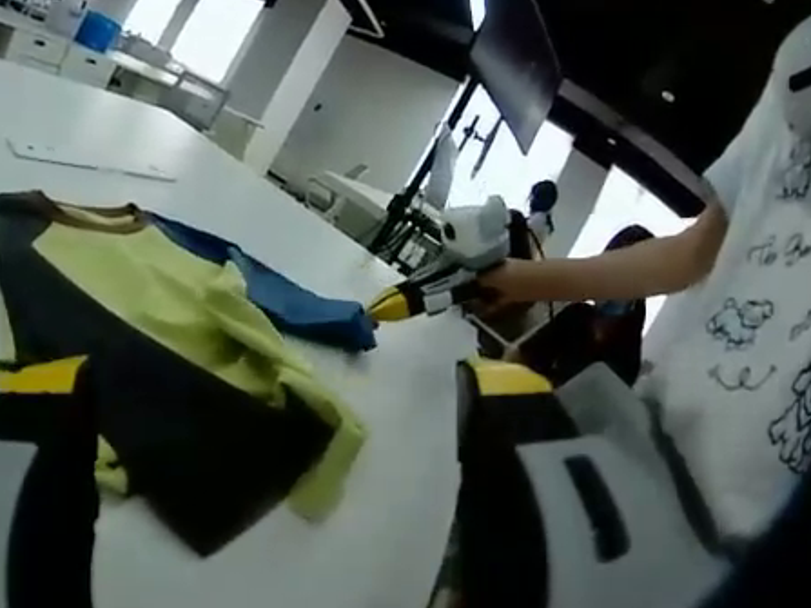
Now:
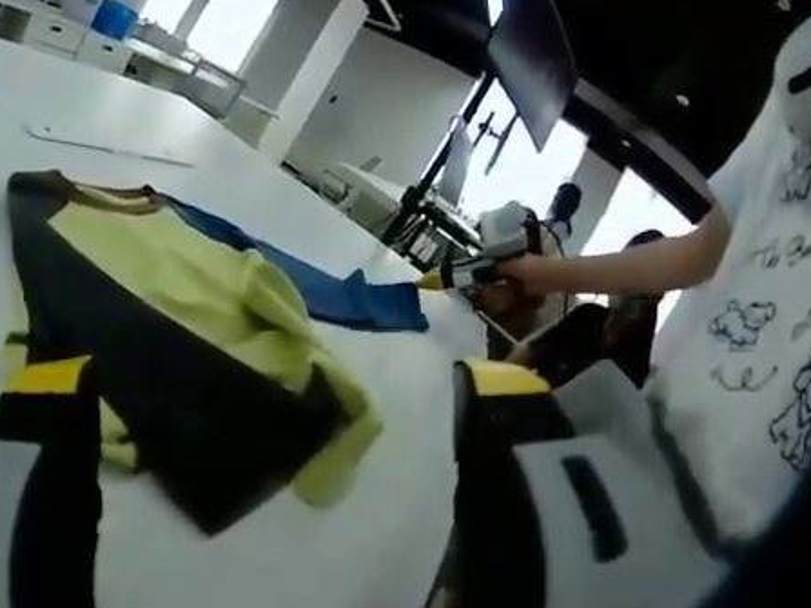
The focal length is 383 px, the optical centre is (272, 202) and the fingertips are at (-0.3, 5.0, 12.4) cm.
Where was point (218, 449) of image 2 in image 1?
[208, 470]
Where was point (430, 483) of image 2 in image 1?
[421, 493]
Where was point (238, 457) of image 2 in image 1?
[228, 477]
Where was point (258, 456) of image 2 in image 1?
[252, 473]
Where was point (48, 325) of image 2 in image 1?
[34, 348]
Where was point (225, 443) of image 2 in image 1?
[215, 464]
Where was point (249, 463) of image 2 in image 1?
[240, 482]
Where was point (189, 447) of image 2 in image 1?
[179, 470]
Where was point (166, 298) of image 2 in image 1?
[151, 320]
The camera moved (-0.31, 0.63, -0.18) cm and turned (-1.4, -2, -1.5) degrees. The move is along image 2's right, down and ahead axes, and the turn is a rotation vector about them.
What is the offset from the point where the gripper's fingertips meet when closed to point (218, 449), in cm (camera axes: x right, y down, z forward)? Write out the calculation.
In image 1: (208, 470)
Lens distortion: too large to triangulate
Depth ≈ 17.5 cm
Right of the camera ≈ -2.9 cm
Down from the camera ≈ 13.4 cm
Offset = (right, down, depth) − fingertips = (-2.9, 13.4, 17.5) − (-0.3, 5.0, 12.4) = (-2.6, 8.4, 5.1) cm
Is that point where the fingertips would close? no
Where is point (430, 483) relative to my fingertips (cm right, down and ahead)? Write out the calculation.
In image 1: (421, 493)
Lens distortion: too large to triangulate
Depth ≈ 22.6 cm
Right of the camera ≈ 12.7 cm
Down from the camera ≈ 22.6 cm
Offset = (right, down, depth) − fingertips = (12.7, 22.6, 22.6) − (-0.3, 5.0, 12.4) = (13.0, 17.6, 10.2) cm
Is that point where the fingertips would close? no
